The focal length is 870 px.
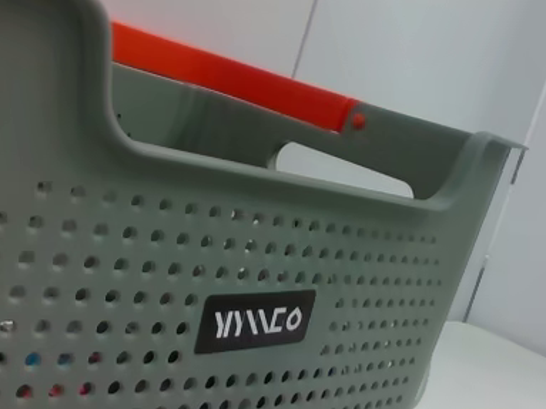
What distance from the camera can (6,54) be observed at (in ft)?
0.723

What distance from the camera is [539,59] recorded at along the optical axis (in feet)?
2.935

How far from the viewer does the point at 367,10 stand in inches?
27.04

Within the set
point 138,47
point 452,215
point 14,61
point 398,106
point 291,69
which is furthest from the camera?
point 398,106

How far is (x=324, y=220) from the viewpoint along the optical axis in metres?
0.323

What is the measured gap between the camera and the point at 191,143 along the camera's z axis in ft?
1.873

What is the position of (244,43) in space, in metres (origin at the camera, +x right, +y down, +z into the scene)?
(-0.019, -0.111, 0.609)

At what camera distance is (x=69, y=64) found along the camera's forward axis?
0.231 m

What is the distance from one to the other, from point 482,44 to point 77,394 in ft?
2.092

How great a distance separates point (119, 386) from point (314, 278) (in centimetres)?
9.1

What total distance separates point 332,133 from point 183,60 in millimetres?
109

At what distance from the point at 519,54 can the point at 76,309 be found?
70.2cm

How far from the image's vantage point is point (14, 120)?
0.747 feet

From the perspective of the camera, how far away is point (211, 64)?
1.871 ft

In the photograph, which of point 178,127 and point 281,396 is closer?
point 281,396

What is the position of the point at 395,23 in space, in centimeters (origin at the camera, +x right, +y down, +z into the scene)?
(10.0, -14.8, 71.6)

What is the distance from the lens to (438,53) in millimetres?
770

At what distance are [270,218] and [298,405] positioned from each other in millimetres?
92

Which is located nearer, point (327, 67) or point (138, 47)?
point (138, 47)

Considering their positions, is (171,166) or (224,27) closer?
(171,166)

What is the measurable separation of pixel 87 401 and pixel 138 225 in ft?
0.191

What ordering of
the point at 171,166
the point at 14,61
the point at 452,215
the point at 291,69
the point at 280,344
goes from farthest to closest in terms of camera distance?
the point at 291,69, the point at 452,215, the point at 280,344, the point at 171,166, the point at 14,61

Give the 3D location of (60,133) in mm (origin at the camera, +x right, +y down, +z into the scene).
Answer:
(-56, -19, 237)
